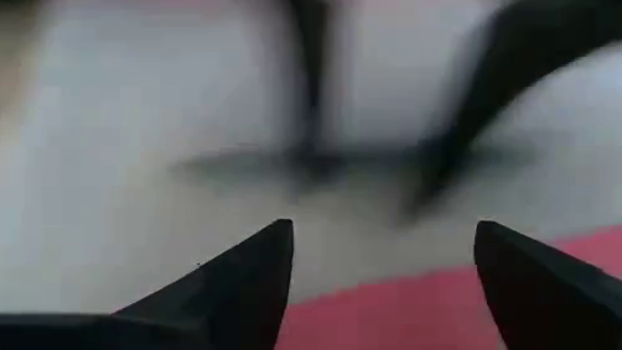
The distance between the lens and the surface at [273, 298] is 3.8 inches.
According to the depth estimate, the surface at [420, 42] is 9.7 inches from the camera.
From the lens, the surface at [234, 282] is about 2.9 inches away.
